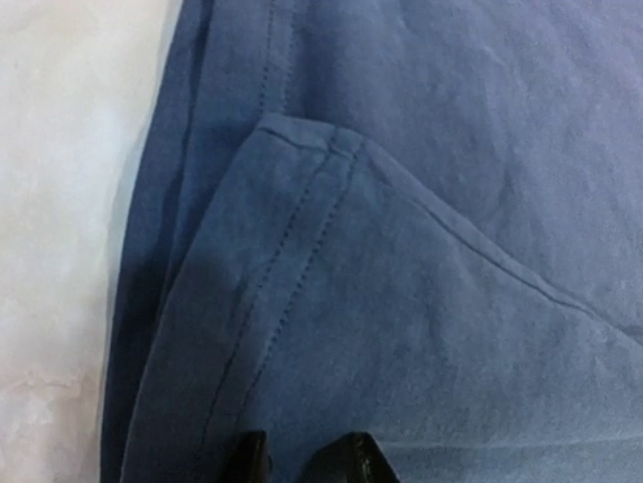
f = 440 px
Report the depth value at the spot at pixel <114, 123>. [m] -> 0.10 m
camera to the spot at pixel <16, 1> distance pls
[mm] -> 95 mm
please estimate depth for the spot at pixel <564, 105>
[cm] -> 13 cm
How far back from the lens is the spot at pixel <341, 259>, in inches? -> 4 in
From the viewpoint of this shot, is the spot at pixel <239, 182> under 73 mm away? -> no
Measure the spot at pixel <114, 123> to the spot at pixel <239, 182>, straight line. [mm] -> 36 mm
